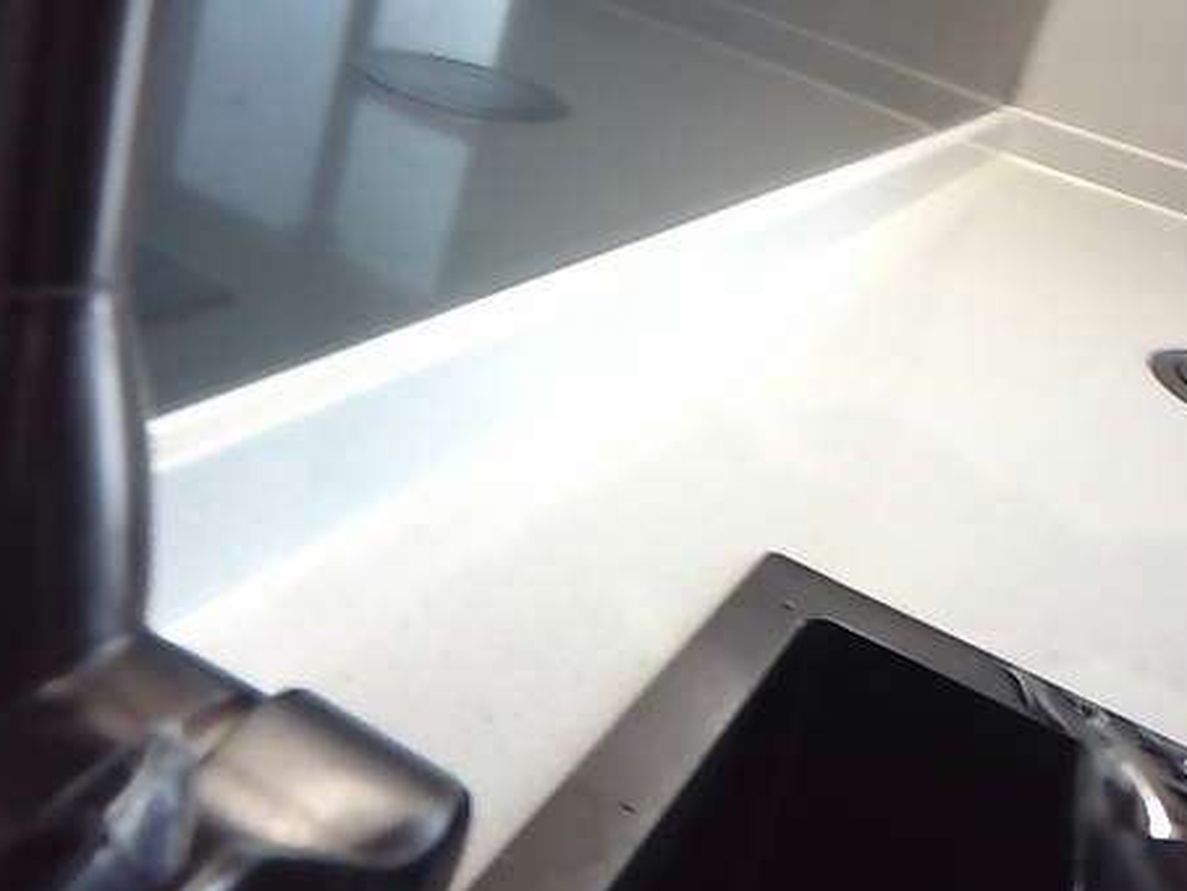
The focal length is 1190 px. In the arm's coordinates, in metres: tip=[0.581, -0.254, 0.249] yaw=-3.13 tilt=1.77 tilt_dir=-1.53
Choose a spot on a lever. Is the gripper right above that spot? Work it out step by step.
Lever: at (307, 818)
Going straight down, the gripper lands: below the picture
Error right in the picture ~ -0.035 m
Error up in the picture ~ 0.039 m
Picture right, in the arm's axes = (cos(yaw), sin(yaw)) = (cos(-3.13), sin(-3.13)) = (-1.000, -0.012)
Picture up, in the arm's axes = (-sin(yaw), cos(yaw)) = (0.012, -1.000)
Move = error right * picture right + error up * picture up = -0.035 * (-1.000, -0.012) + 0.039 * (0.012, -1.000) = (0.035, -0.039) m
Goal = tip + move = (0.581, -0.254) + (0.035, -0.039) = (0.616, -0.293) m
Distance to move = sqrt(0.035**2 + (-0.039)**2) = 0.052 m
Lined up (within 0.02 m)? 0.052 >= 0.02, so no
